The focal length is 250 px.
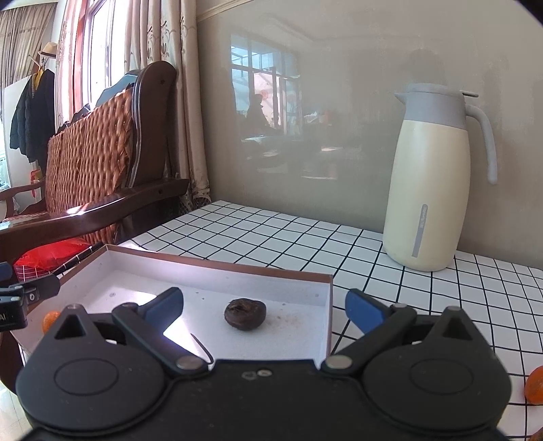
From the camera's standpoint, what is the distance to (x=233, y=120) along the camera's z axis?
591 mm

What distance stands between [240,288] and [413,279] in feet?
0.793

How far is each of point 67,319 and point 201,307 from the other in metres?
0.226

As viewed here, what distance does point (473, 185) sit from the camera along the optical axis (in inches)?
13.32

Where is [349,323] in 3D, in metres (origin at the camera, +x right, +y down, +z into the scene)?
(0.092, 0.102, 0.254)

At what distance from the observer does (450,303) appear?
25.5 cm

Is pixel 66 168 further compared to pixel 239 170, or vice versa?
pixel 66 168

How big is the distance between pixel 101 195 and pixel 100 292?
44.7cm

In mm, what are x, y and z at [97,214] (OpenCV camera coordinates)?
(-346, -32, 439)

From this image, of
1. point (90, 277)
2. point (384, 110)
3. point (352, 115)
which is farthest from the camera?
point (352, 115)

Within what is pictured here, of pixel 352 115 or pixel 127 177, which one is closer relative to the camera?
pixel 352 115

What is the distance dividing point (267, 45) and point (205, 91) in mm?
222

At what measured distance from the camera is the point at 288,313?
270 mm

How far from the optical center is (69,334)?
6.2 centimetres

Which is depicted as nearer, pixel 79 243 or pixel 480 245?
pixel 480 245

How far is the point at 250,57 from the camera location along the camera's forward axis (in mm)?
497

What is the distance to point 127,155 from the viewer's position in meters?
0.555

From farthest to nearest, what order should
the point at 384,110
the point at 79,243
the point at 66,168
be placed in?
the point at 66,168, the point at 79,243, the point at 384,110

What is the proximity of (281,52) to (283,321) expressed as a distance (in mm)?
524

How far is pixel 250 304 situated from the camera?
0.252 m

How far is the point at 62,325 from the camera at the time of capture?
60 mm

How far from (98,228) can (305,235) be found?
1.384 feet

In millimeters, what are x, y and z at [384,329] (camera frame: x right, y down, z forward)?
(38, 32, 70)
